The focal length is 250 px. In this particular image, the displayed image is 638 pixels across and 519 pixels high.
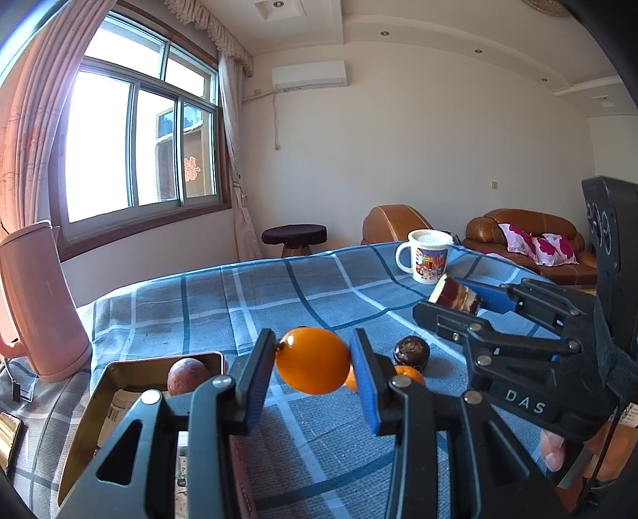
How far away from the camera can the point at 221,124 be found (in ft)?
6.456

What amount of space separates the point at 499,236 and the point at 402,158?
1278 millimetres

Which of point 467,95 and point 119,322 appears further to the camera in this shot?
point 467,95

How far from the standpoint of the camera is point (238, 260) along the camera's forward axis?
2.488m

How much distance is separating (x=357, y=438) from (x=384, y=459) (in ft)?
0.106

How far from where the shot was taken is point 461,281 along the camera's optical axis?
0.523ft

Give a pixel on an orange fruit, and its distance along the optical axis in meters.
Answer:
(313, 359), 0.108 meters

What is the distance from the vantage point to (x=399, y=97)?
1.988m

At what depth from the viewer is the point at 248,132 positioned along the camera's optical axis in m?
2.306

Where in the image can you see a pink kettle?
[38, 303]

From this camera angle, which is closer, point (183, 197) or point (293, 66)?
point (183, 197)

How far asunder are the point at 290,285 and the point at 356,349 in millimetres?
355

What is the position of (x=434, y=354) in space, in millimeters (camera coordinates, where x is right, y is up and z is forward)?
(153, -102, 266)

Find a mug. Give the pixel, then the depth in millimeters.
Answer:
(429, 255), 450 millimeters

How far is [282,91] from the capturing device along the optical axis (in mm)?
2111

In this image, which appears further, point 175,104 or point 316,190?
point 316,190

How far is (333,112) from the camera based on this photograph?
215.1 centimetres

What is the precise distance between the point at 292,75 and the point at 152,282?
2.605 meters

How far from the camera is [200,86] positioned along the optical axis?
1712 millimetres

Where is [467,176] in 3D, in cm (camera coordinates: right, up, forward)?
(172.9, 107.4, 214.6)
